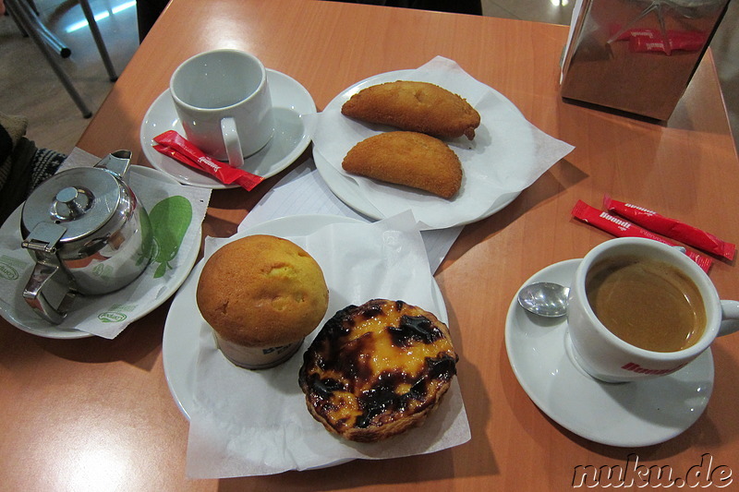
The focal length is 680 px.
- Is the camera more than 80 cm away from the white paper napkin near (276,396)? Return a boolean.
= False
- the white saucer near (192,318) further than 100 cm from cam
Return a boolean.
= False
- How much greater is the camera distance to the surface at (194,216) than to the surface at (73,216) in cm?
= 7.2
